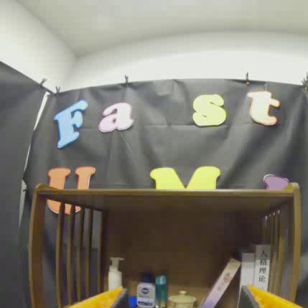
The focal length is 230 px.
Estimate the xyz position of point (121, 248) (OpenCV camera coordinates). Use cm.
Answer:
(-12.0, 36.3, 72.8)

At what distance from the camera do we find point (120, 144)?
1361mm

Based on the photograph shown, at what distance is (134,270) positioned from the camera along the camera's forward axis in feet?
2.25

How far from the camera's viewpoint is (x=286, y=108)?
117.2cm

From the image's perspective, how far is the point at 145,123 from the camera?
1.39 m

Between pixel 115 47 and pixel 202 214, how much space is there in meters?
2.33

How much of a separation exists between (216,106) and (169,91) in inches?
13.53

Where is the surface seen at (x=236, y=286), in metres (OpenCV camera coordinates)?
(0.244, 0.451, 0.556)

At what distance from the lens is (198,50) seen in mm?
1850

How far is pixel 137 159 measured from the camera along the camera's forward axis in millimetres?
1281

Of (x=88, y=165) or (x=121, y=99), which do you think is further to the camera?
(x=121, y=99)

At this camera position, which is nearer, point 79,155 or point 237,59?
point 79,155

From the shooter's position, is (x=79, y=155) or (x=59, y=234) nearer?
(x=59, y=234)

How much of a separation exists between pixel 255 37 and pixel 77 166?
6.643 ft

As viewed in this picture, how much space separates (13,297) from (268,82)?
2.12 meters

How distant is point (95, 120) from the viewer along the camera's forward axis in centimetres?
151.0

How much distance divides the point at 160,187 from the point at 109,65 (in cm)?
160.8

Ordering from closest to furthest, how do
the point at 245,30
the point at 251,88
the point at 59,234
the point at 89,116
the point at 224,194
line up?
the point at 224,194 → the point at 59,234 → the point at 251,88 → the point at 89,116 → the point at 245,30

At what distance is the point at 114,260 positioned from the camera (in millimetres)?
647

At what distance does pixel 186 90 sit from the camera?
1.45 metres

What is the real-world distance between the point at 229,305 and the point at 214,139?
0.92 meters

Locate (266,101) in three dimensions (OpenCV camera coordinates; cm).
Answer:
(64.4, -39.0, 123.9)

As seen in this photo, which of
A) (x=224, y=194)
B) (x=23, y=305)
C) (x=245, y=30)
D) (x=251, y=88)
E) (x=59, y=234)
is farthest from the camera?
(x=245, y=30)
